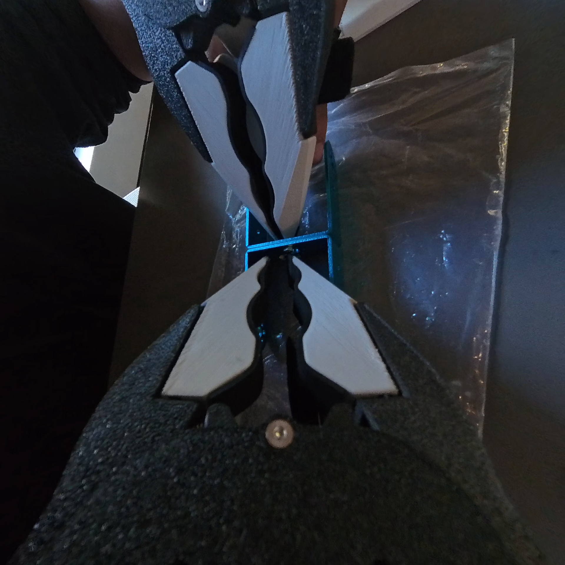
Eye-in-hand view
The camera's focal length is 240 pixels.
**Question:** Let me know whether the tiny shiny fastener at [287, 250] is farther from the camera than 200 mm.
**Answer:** no

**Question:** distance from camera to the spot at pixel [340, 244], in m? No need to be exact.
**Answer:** 0.15 m

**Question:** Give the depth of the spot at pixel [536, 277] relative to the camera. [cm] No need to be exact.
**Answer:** 11 cm

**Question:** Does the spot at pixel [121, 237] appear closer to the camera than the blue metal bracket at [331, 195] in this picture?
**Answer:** no

